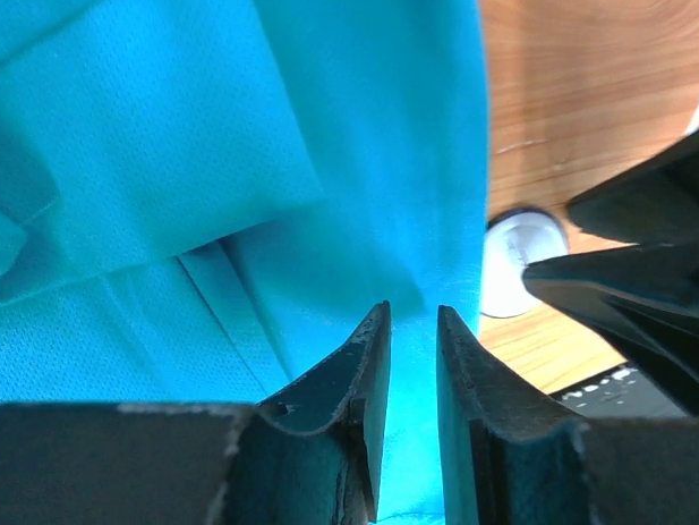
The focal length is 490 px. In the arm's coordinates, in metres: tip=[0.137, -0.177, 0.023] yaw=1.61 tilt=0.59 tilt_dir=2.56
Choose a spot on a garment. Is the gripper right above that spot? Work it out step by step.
Garment: at (213, 147)
Spot straight below the gripper: (399, 296)
Offset right in the image ≈ -0.049 m
Offset up in the image ≈ 0.052 m
Image right, in the arm's axes = (cos(yaw), sin(yaw)) = (cos(1.61), sin(1.61)) = (-0.039, 0.999)
Image up, in the arm's axes = (-sin(yaw), cos(yaw)) = (-0.999, -0.039)
Move = offset right · image right + offset up · image up = -0.049 · (-0.039, 0.999) + 0.052 · (-0.999, -0.039) = (-0.050, -0.051) m
Target = tip + move = (0.137, -0.177) + (-0.050, -0.051) = (0.087, -0.228) m
Length of the move = √((-0.050)² + (-0.051)²) = 0.071 m
Lined up (within 0.02 m)? 0.071 ≥ 0.02, so no
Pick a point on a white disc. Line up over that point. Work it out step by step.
White disc: at (527, 240)
Spot straight below the gripper: (399, 296)
Offset right in the image ≈ 0.050 m
Offset up in the image ≈ 0.012 m
Image right, in the arm's axes = (cos(yaw), sin(yaw)) = (cos(1.61), sin(1.61)) = (-0.039, 0.999)
Image up, in the arm's axes = (-sin(yaw), cos(yaw)) = (-0.999, -0.039)
Move = offset right · image right + offset up · image up = 0.050 · (-0.039, 0.999) + 0.012 · (-0.999, -0.039) = (-0.014, 0.049) m
Target = tip + move = (0.137, -0.177) + (-0.014, 0.049) = (0.123, -0.128) m
Length of the move = √((-0.014)² + 0.049²) = 0.051 m
Already lined up (within 0.02 m)? 0.051 ≥ 0.02, so no
